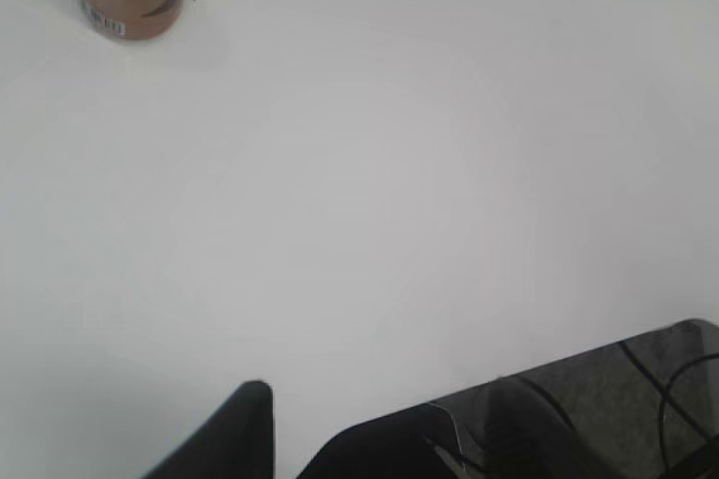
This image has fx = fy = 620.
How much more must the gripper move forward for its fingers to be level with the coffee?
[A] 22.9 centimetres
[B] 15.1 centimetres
A
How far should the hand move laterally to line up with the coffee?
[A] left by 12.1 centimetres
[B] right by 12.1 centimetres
A
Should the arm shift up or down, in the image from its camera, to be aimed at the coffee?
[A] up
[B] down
A
